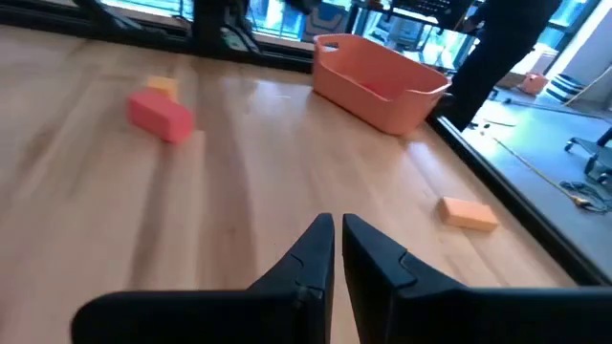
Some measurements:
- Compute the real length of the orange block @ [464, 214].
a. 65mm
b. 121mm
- a
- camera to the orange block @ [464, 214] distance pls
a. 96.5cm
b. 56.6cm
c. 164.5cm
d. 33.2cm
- d
